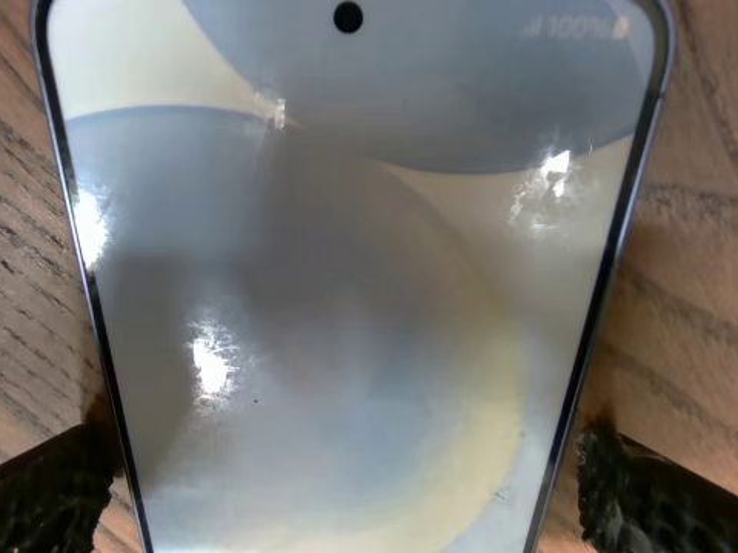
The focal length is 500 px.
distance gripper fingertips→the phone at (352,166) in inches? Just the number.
2.2
